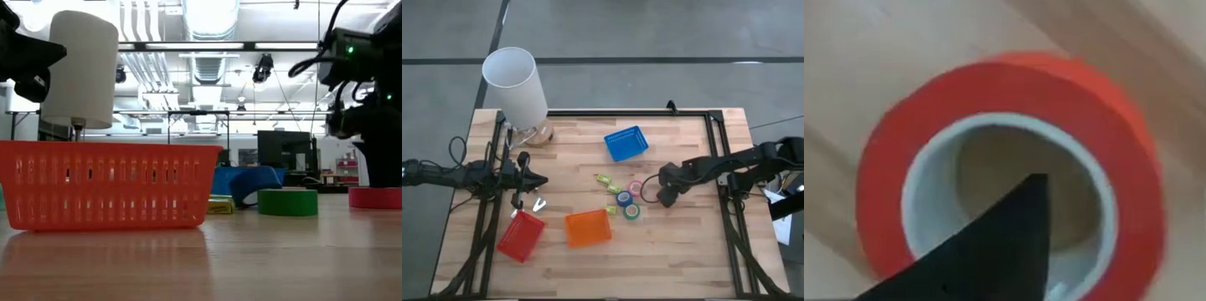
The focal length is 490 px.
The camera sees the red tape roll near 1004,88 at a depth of ten centimetres.
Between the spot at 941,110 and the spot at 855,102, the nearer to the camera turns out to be the spot at 941,110.
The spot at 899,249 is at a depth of eleven centimetres.
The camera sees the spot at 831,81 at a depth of thirteen centimetres.
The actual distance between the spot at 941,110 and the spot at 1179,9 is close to six centimetres.
